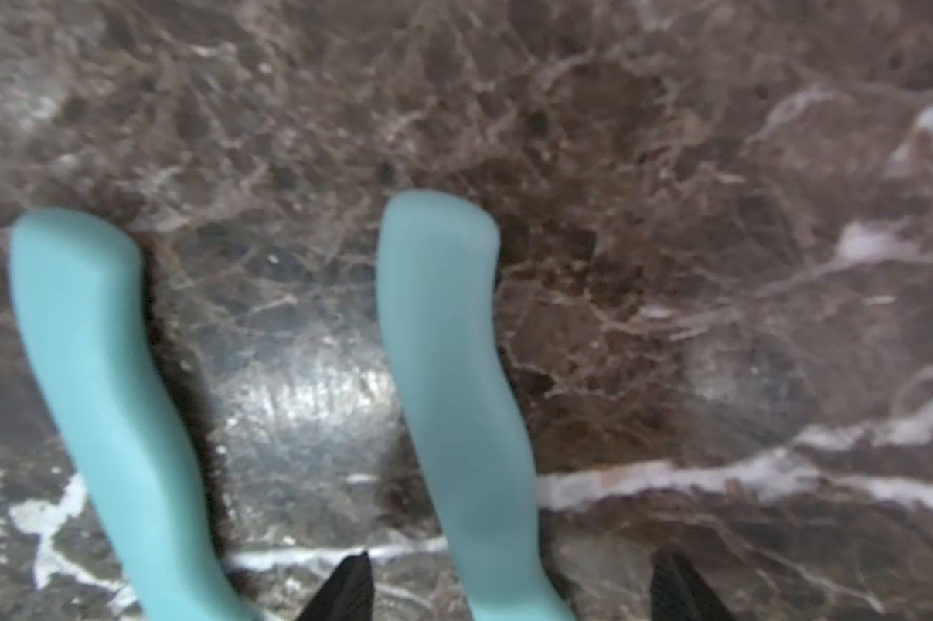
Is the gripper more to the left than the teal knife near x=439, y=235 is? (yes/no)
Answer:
no
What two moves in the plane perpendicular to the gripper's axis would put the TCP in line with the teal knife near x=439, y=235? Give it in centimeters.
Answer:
1.1 centimeters left; 6.0 centimeters up
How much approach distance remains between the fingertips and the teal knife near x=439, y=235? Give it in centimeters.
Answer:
roughly 0.9 centimeters
